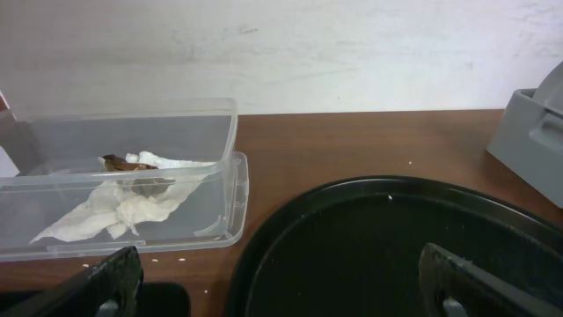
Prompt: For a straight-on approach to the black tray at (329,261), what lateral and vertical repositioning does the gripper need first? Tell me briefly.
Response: Correction is 4.9 cm to the right and 15.3 cm down.

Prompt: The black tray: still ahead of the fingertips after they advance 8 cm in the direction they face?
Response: yes

